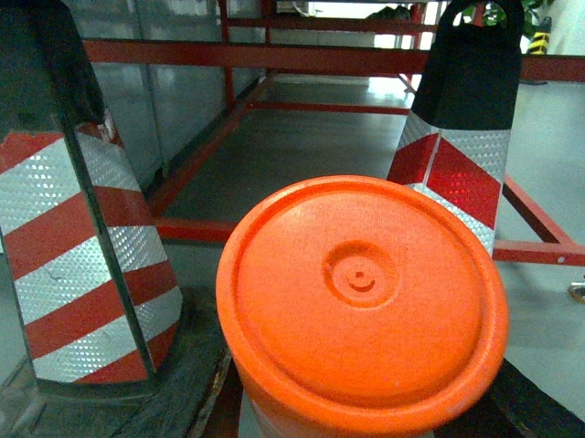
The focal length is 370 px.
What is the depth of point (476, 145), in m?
0.46
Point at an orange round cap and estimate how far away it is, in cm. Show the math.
Pixel: (362, 306)
Endpoints: (218, 305), (505, 305)
Apparent size = 505 - 218 = 287 px
Actual size ≈ 4.9 cm
Depth = focal length · actual size / apparent size = 370 · 4.9 / 287 = 6.3 cm
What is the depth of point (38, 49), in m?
0.39
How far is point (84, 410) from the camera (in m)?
0.59
